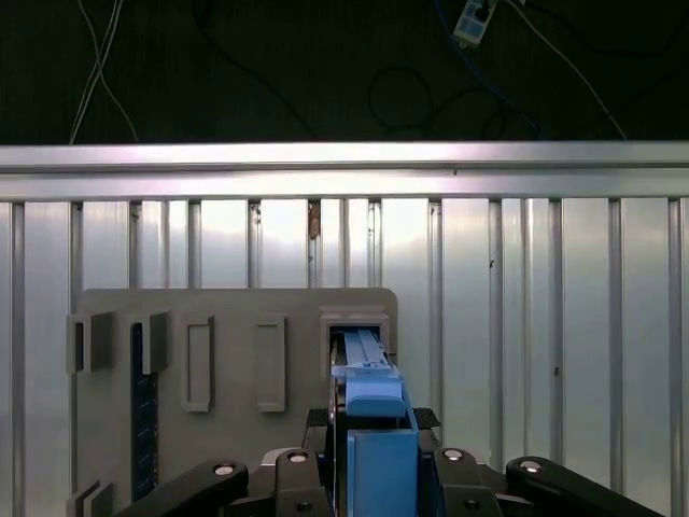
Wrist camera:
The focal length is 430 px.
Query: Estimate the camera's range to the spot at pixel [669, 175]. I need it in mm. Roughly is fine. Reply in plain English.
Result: Depth: 280 millimetres.
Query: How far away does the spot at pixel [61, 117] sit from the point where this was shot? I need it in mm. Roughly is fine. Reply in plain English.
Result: I'd estimate 1137 millimetres.
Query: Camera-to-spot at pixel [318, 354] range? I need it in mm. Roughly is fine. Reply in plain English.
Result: 272 millimetres from the camera.
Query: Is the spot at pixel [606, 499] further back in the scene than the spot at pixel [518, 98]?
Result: no
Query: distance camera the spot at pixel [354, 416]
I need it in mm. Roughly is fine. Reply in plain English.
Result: The depth is 127 millimetres.
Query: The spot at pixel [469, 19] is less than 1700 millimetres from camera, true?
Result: yes
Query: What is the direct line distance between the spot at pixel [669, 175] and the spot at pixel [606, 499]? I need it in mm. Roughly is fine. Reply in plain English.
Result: About 268 millimetres, straight-line.
